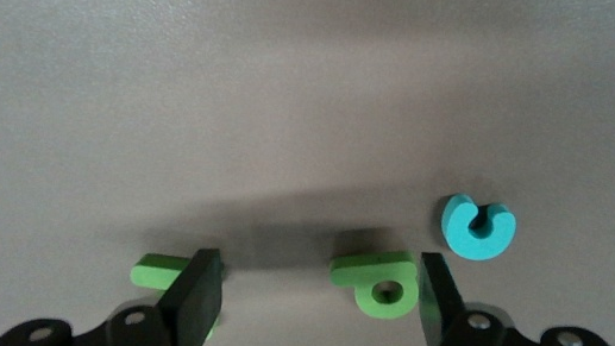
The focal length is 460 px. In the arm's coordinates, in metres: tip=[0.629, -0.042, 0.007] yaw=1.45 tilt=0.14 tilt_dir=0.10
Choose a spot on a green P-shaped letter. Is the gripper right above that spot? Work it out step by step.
Green P-shaped letter: pixel (380, 282)
Going straight down, the gripper lands at: (320, 266)
Gap right in the image ~ 0.022 m
Gap up in the image ~ -0.007 m
Image right, in the arm's axes = (cos(yaw), sin(yaw)) = (cos(1.45), sin(1.45)) = (0.121, 0.993)
Image up, in the arm's axes = (-sin(yaw), cos(yaw)) = (-0.993, 0.121)
Move = gap right * image right + gap up * image up = 0.022 * (0.121, 0.993) + (-0.007) * (-0.993, 0.121) = (0.010, 0.021) m
New position = tip + move = (0.629, -0.042) + (0.010, 0.021) = (0.639, -0.021) m
Distance to move = sqrt(0.010**2 + 0.021**2) = 0.023 m
Lined up (within 0.02 m)? 0.023 >= 0.02, so no
